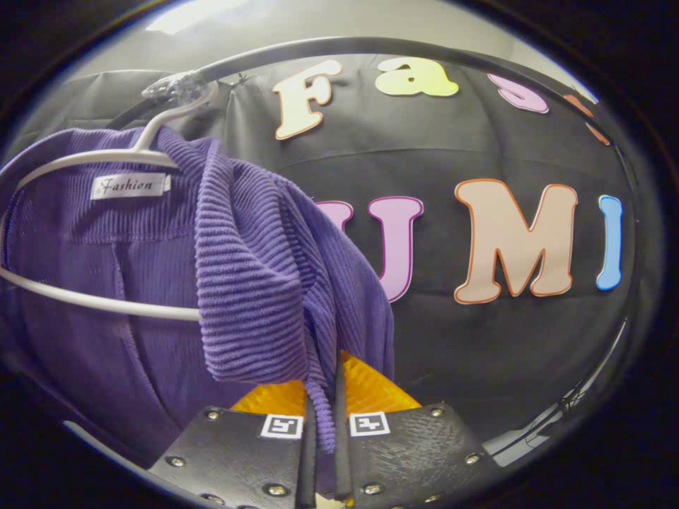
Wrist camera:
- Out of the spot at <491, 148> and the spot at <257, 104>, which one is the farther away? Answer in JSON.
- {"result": "spot at <257, 104>"}
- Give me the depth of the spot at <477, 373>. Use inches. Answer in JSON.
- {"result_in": 16.5}
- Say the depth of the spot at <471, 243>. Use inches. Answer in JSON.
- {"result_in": 16.7}
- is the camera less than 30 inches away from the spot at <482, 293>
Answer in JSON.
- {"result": true}
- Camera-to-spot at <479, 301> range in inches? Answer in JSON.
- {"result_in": 16.9}
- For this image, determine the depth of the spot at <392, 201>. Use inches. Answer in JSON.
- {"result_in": 19.0}
